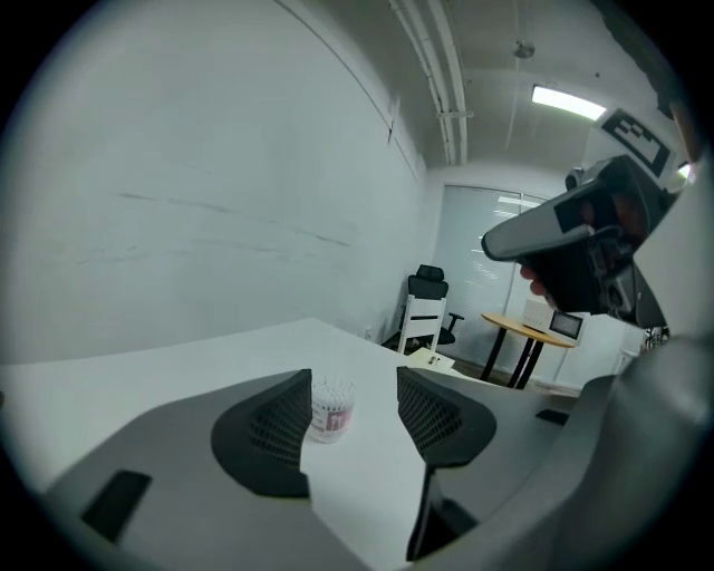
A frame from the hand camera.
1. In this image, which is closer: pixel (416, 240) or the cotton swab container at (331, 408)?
The cotton swab container at (331, 408).
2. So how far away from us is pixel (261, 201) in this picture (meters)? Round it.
0.5 m.
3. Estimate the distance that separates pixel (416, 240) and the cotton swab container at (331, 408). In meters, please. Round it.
2.3 m.
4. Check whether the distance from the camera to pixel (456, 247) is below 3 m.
Yep.
